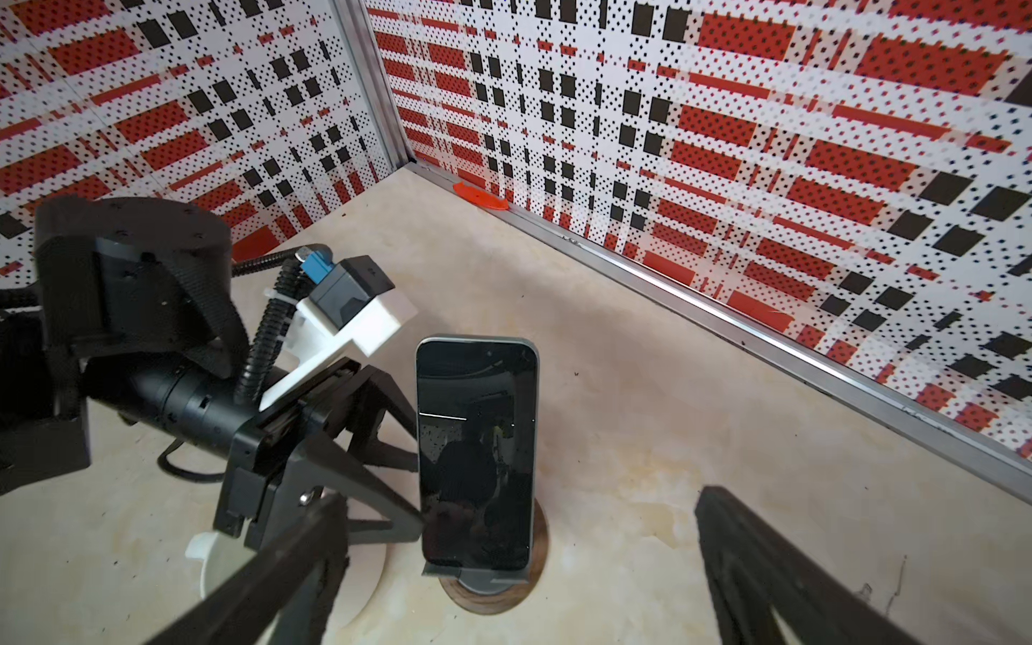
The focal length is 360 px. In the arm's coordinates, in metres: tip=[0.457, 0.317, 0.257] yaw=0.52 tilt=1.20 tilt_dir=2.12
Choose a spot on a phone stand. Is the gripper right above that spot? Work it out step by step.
Phone stand: at (485, 592)
Spot straight below the gripper: (537, 616)
Error right in the picture: about -0.039 m
Error up in the picture: about 0.013 m
Picture right, in the arm's axes = (cos(yaw), sin(yaw)) = (cos(0.52), sin(0.52)) = (0.868, 0.497)
Picture up, in the arm's axes = (-sin(yaw), cos(yaw)) = (-0.497, 0.868)
Move = error right * picture right + error up * picture up = -0.039 * (0.868, 0.497) + 0.013 * (-0.497, 0.868) = (-0.040, -0.008) m
Target = tip + move = (0.457, 0.317) + (-0.040, -0.008) = (0.417, 0.309) m
Distance to move = sqrt((-0.040)^2 + (-0.008)^2) = 0.041 m
Lined up (within 0.02 m)? 0.041 >= 0.02, so no
